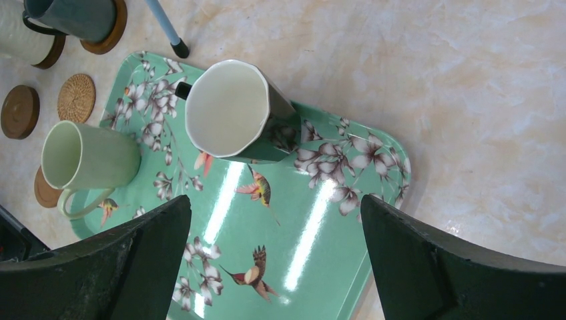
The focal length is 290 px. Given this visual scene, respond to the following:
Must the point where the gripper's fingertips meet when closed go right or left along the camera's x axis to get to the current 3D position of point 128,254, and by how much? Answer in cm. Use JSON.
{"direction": "left", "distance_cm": 4.1}

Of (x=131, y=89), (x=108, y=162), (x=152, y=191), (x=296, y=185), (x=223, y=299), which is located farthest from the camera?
(x=131, y=89)

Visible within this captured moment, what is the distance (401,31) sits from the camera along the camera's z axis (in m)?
0.302

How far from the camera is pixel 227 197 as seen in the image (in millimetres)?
361

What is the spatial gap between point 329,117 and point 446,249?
0.243m

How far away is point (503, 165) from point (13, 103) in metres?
0.820

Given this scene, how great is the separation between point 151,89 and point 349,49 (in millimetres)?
296

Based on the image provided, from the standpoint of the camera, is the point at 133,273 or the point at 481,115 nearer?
the point at 133,273

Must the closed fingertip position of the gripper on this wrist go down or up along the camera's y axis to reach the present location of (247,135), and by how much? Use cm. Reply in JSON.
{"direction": "up", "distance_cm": 4.2}

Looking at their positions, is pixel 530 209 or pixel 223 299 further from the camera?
pixel 223 299

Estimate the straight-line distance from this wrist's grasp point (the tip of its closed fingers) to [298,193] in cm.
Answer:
17.7

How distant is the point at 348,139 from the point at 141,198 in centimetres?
30.9

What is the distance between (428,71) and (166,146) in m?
0.342

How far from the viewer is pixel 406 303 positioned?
99 mm

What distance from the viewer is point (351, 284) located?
0.294 m

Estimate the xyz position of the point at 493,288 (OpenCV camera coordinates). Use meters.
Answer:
(0.044, 0.027, 0.060)

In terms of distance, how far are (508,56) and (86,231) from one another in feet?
1.954

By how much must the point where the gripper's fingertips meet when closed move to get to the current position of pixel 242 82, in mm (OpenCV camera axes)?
(-30, -87, 93)

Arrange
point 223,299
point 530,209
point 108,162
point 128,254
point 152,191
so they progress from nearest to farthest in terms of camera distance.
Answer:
point 128,254 → point 530,209 → point 223,299 → point 108,162 → point 152,191

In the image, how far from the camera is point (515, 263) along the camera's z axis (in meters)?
0.069

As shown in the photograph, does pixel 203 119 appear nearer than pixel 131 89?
Yes

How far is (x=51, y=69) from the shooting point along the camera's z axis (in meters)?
0.554

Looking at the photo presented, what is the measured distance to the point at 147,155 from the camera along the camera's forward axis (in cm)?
42.3

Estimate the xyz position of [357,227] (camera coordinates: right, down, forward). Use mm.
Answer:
(76, 68, 297)

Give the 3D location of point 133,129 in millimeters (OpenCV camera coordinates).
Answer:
(-229, -51, 441)

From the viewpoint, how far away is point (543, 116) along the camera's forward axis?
248 millimetres

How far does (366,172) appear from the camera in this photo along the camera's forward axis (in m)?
0.299
